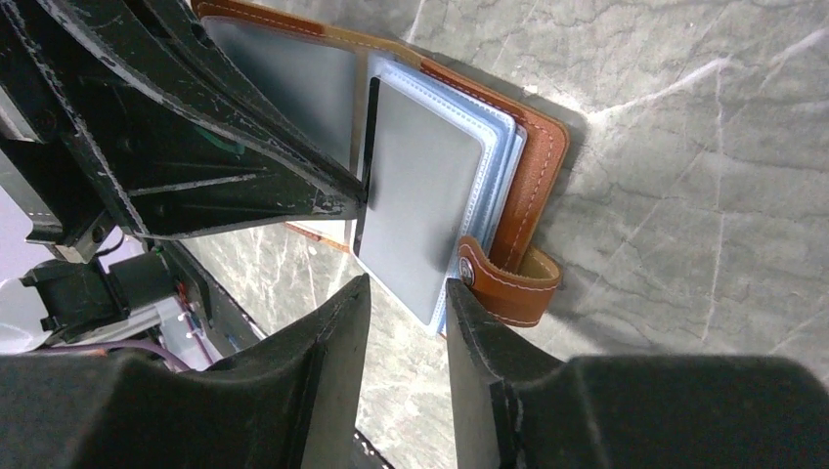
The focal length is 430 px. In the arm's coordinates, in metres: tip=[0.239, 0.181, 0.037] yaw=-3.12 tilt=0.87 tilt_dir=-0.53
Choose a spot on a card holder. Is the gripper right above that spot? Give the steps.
Card holder: at (510, 276)
Spot straight below the gripper: (436, 269)
Error right in the image ≈ 0.034 m
Error up in the image ≈ 0.014 m
Image right, in the arm's axes = (cos(yaw), sin(yaw)) = (cos(-3.12), sin(-3.12)) = (-1.000, -0.022)
Image up, in the arm's axes = (-sin(yaw), cos(yaw)) = (0.022, -1.000)
Move = error right × image right + error up × image up = 0.034 × (-1.000, -0.022) + 0.014 × (0.022, -1.000) = (-0.034, -0.015) m
Target = tip + move = (0.239, 0.181) + (-0.034, -0.015) = (0.205, 0.166) m
Length of the move = √((-0.034)² + (-0.015)²) = 0.037 m
Lined up (within 0.02 m)? 0.037 ≥ 0.02, so no
